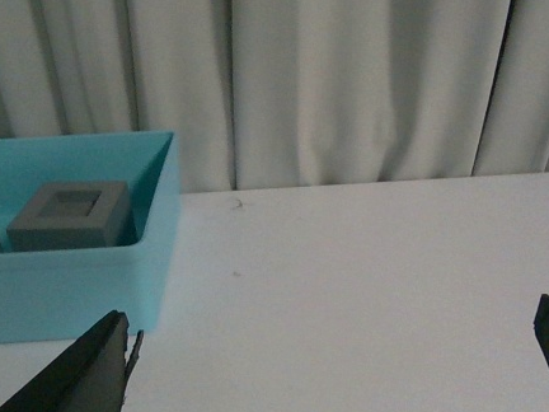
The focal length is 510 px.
Guess how far the point at (145, 17) is from the lens. Report lengths in cm. Answer in JSON.
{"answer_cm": 54.0}
Guess how far the point at (385, 172) is from the lens. Report lengths in cm. Answer in JSON.
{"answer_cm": 70.5}
Guess how far the point at (186, 42) is from the lens. Report lengths in cm. Answer in JSON.
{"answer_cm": 57.2}
Guess how far the point at (224, 271) is from the lens. Report lengths in cm. Answer in JSON.
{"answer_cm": 53.9}
Guess how far the point at (219, 68) is from the lens. Report lengths in cm. Answer in JSON.
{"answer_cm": 59.8}
